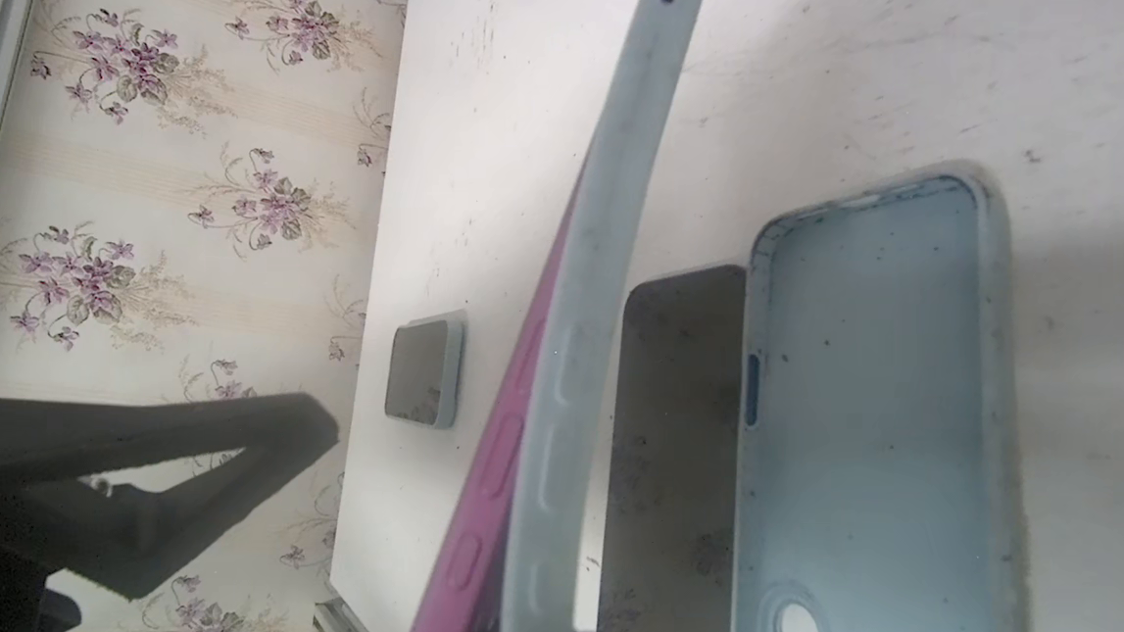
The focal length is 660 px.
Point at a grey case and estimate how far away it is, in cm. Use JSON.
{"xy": [880, 502], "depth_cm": 17.6}
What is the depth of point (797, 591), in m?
0.194
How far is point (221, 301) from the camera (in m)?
0.737
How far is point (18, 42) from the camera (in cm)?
65.1
